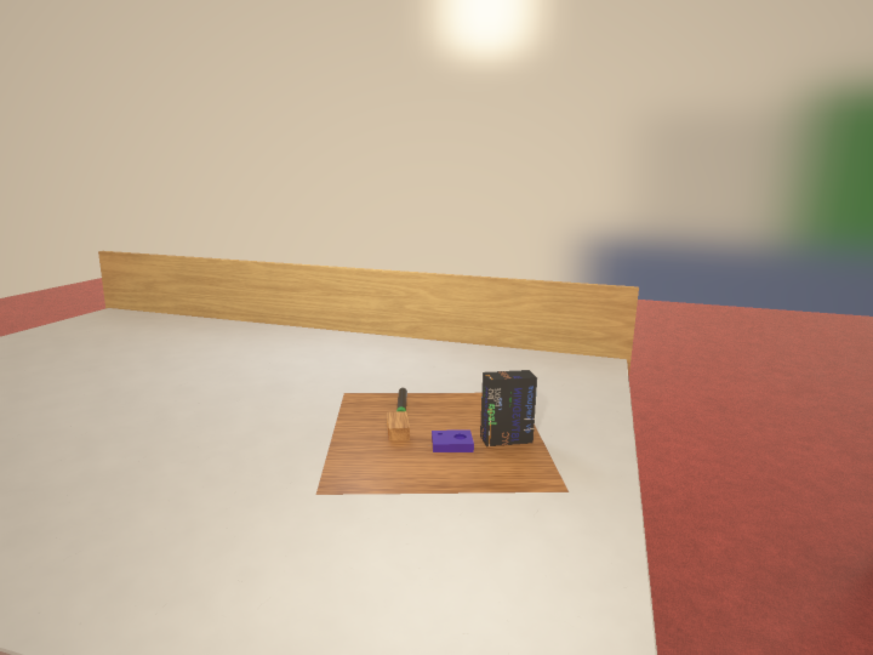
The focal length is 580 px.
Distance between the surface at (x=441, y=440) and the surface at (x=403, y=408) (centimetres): 15.3
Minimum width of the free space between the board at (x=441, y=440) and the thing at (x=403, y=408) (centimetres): 9.8
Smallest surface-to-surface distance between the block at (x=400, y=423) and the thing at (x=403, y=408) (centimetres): 2.1
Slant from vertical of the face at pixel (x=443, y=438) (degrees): 89
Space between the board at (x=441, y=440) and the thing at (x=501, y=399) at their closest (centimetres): 1.9
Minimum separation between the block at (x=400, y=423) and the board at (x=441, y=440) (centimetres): 3.9
